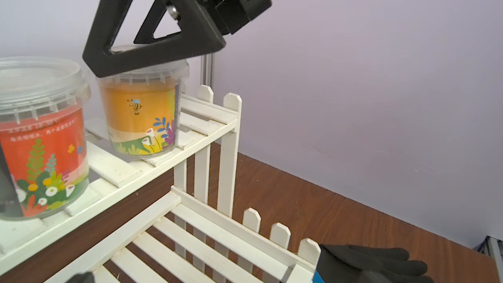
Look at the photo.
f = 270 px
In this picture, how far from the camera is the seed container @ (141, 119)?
approximately 7.2 in

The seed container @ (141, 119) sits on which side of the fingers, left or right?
left

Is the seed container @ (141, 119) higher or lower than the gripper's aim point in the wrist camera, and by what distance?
0.4 in up

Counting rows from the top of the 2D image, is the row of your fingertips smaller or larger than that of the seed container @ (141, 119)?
larger

